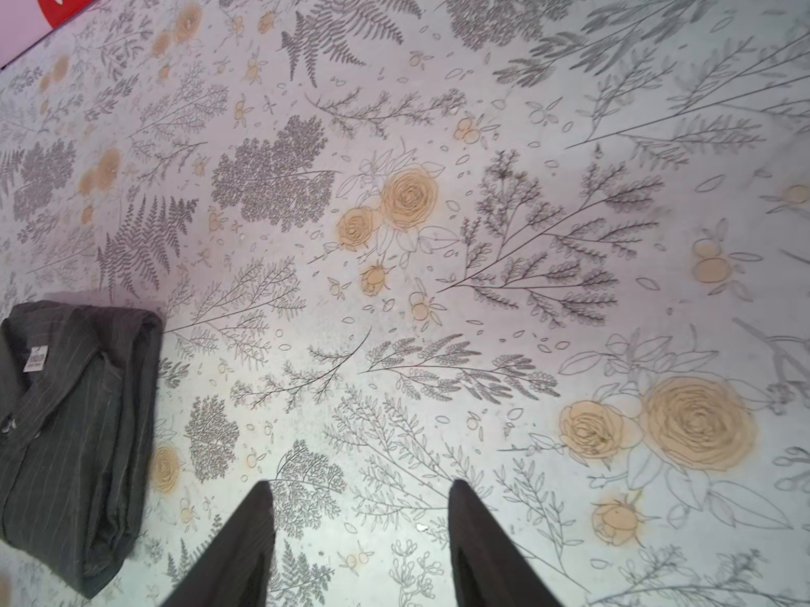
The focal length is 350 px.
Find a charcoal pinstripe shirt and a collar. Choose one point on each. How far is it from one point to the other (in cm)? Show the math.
Charcoal pinstripe shirt: at (39, 457), depth ≈ 30.9 cm
Collar: at (21, 398), depth ≈ 32.4 cm
Offset across the image ≈ 5.4 cm
Depth offset = 32.4 - 30.9 = 1.5 cm
Total distance = sqrt(offset across the image^2 + depth offset^2) = sqrt(5.4^2 + 1.5^2) = 5.6 cm
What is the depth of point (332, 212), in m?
0.258
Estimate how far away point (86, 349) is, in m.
0.300
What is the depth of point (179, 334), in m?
0.313
